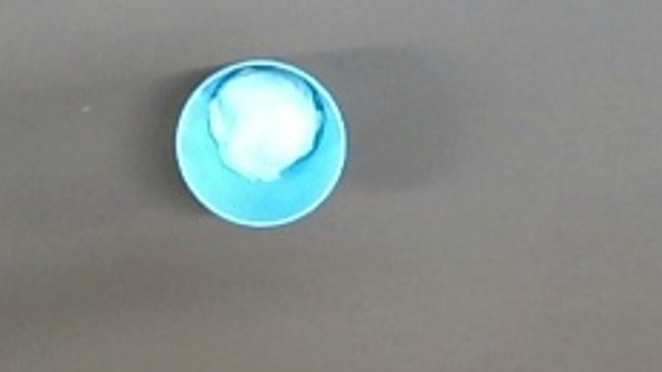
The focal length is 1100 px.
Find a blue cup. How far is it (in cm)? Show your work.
Position in the image: (254, 203)
Edge pixels: (177, 143), (345, 143)
Span in pixels = 345 - 177 = 168 px
Actual span: about 8.4 cm
Depth = focal length * actual span / span in pixels = 1100 * 8.4 / 168 = 55.0 cm
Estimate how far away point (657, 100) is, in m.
0.575
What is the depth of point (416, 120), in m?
0.578
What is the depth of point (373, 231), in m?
0.593
